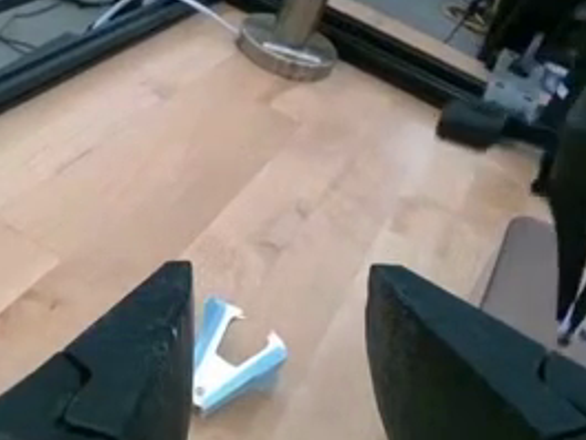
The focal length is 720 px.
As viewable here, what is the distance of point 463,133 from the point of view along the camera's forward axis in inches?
15.28

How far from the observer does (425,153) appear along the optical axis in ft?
2.056

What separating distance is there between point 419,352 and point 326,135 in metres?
0.508

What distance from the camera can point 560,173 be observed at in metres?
0.348

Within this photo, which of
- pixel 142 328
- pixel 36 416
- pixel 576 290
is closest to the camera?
pixel 36 416

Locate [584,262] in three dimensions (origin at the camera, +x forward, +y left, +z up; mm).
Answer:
(382, -145, -20)

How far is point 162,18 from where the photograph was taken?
626 millimetres

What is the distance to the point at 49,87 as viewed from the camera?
499 mm

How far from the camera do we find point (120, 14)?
0.633m

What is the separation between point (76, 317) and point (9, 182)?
0.351ft

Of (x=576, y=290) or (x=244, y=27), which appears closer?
(x=576, y=290)

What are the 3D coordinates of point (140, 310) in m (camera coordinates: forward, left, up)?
(0.086, 0.019, -0.011)

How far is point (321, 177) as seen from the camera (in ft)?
1.773

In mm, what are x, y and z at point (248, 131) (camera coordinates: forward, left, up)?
(553, 36, 69)

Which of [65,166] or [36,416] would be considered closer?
[36,416]

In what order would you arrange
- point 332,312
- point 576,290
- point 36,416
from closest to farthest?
1. point 36,416
2. point 576,290
3. point 332,312

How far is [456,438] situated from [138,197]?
0.384 metres

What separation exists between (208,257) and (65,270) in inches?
3.48

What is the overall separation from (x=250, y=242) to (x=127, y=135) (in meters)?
0.120

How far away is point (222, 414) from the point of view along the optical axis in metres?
0.349

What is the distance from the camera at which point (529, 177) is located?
0.657 metres

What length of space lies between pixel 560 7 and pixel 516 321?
60.2cm
